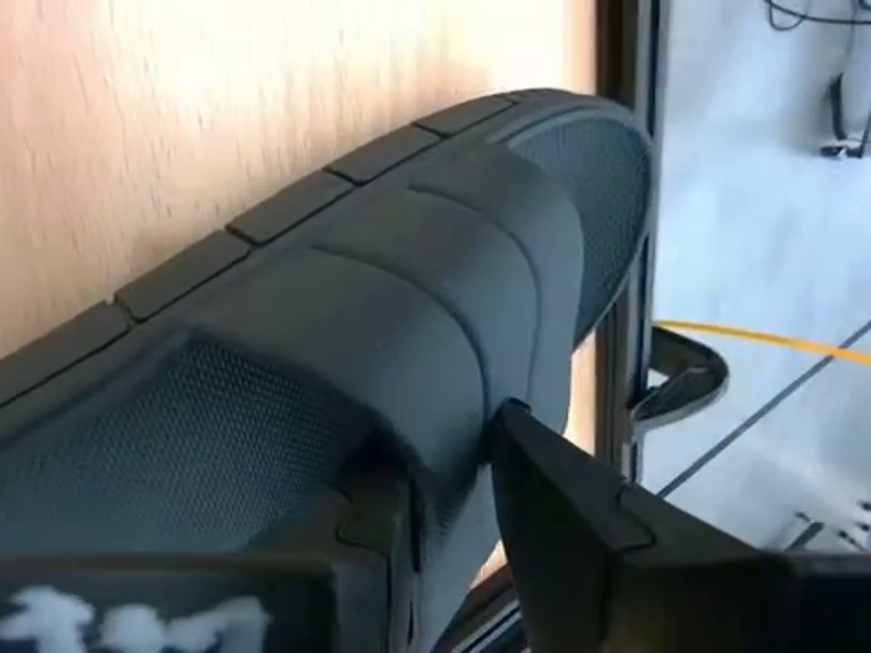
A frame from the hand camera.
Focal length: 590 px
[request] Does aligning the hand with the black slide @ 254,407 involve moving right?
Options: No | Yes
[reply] No
